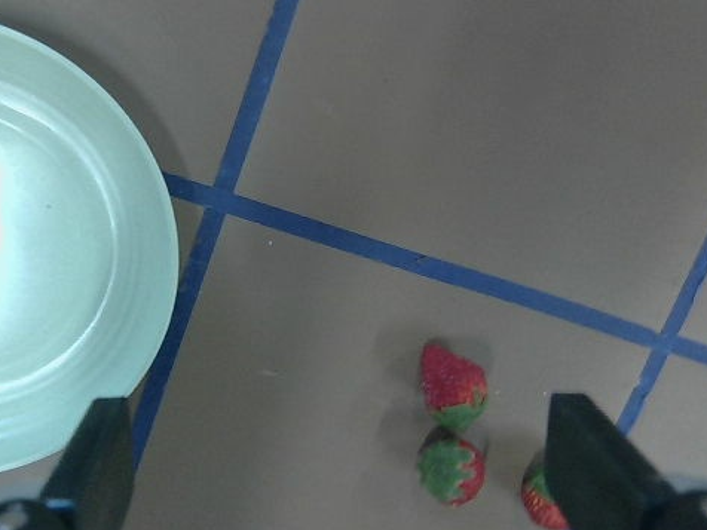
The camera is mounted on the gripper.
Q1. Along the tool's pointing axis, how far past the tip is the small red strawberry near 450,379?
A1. 15.4 cm

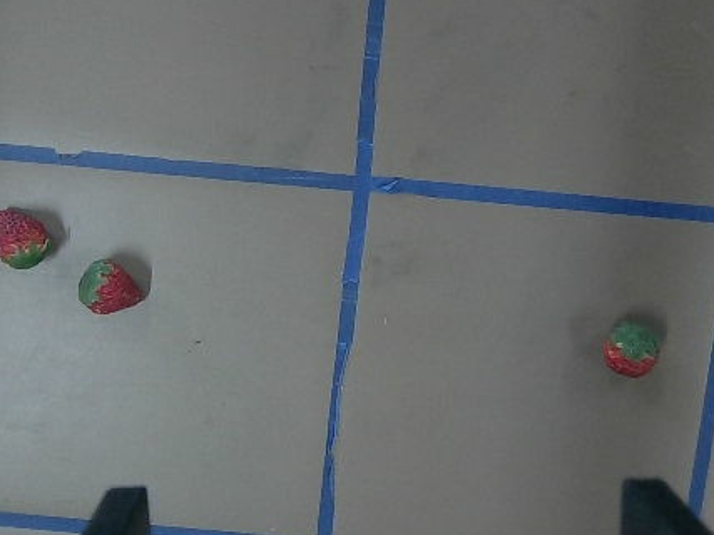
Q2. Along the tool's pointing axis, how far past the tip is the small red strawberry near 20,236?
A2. 30.0 cm

